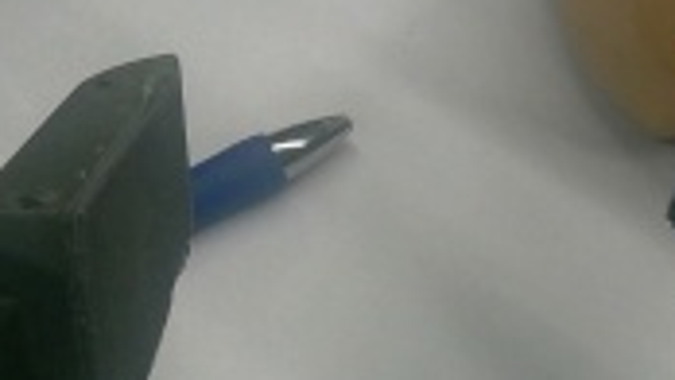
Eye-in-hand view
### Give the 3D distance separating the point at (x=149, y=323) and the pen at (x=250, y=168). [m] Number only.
0.071

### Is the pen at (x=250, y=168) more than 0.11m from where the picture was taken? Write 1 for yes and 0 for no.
1

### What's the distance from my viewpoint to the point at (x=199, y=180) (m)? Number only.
0.157

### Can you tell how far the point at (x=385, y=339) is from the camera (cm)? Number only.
14.8

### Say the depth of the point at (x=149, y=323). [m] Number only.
0.088

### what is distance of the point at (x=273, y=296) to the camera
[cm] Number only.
15.4

